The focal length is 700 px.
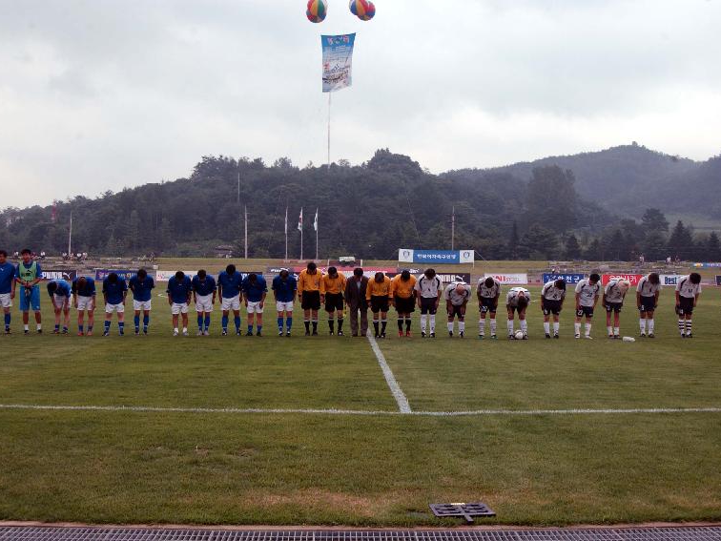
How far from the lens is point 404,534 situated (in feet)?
14.6

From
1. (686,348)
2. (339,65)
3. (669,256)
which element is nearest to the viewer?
(686,348)

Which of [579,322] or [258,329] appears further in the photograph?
[579,322]

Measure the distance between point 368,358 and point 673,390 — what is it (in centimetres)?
511

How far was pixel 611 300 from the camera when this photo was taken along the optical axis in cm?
1638

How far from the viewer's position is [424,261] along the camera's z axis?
6441 centimetres

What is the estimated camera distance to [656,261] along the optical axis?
72.0 meters

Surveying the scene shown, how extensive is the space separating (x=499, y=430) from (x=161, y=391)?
4.35 meters

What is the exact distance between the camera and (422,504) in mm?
4881

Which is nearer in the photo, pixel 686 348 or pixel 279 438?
pixel 279 438

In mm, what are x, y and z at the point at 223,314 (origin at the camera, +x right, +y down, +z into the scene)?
(-3177, 1020, 16232)

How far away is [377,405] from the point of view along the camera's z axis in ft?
26.7

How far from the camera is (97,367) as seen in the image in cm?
1088

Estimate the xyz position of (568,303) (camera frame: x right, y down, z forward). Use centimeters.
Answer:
(910, 146, 3048)

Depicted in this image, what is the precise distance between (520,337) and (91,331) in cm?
985

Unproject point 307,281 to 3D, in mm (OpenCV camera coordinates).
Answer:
(-1224, 266, 16161)

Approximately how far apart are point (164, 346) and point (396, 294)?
528cm

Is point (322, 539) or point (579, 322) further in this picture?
point (579, 322)

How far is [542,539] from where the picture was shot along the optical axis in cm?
442

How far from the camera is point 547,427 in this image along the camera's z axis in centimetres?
704

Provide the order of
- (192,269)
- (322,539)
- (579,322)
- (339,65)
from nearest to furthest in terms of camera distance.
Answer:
(322,539) → (579,322) → (339,65) → (192,269)

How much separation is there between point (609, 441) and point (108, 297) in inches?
478

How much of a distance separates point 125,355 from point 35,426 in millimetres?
5609
